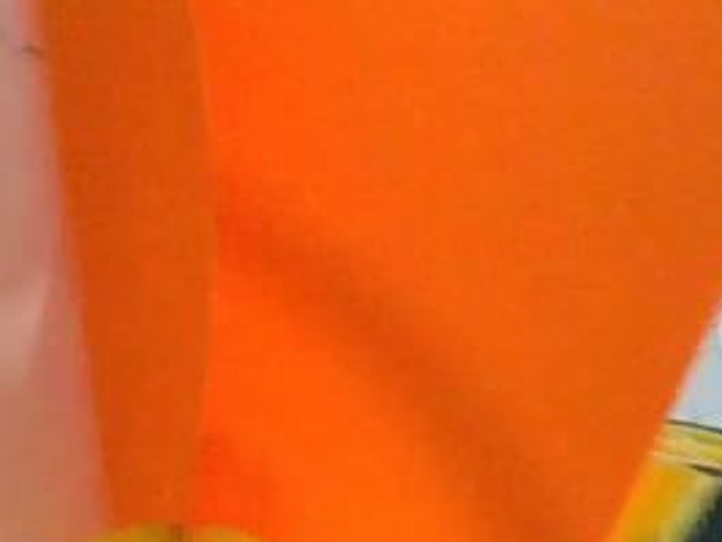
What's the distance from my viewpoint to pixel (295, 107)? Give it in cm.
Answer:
10.7 cm
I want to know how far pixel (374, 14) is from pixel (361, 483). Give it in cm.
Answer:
5.2 cm
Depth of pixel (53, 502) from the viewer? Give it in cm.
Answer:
11.6 cm
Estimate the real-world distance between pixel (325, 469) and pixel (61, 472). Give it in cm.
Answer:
3.0 cm
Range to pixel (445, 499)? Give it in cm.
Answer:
12.5 cm
